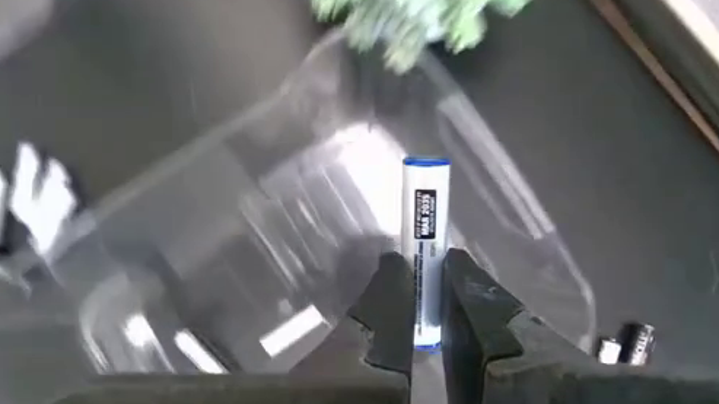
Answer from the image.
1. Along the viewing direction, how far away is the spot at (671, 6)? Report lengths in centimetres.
29.1 cm
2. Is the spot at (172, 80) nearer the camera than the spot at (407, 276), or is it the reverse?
The spot at (407, 276)
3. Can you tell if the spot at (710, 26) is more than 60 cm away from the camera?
Nope
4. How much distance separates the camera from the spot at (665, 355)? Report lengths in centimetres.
28.3 cm
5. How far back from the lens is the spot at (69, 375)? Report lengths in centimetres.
29.1 cm
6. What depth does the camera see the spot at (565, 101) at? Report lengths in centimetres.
30.3 cm
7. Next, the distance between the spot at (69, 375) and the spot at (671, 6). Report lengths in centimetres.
44.0 cm
